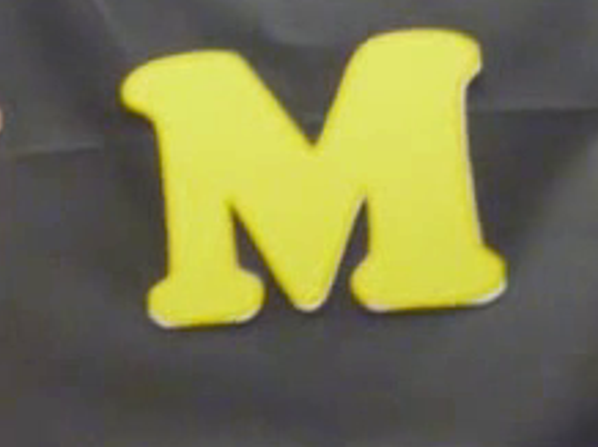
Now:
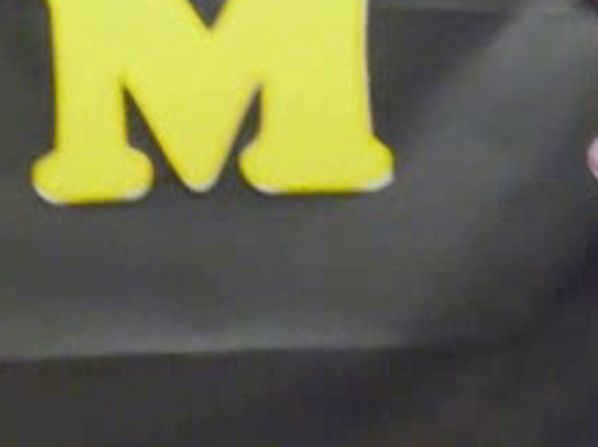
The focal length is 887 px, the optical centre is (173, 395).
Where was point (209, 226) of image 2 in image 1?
[322, 346]
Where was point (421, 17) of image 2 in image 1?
[521, 118]
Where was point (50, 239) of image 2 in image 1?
[166, 363]
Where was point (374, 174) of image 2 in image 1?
[486, 285]
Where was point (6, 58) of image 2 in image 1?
[118, 183]
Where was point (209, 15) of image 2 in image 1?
[311, 130]
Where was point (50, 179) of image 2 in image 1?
[163, 303]
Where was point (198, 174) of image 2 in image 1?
[308, 293]
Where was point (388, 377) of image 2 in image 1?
out of view
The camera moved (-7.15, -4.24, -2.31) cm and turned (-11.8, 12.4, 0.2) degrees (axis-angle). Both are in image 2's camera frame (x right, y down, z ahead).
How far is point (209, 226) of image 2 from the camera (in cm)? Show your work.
Same point in image 1: (322, 346)
Lens distortion: too large to triangulate
Depth by eye ≈ 84.4 cm
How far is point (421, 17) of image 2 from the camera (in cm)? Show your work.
Same point in image 1: (521, 118)
Lens distortion: too large to triangulate
Depth by eye ≈ 76.7 cm
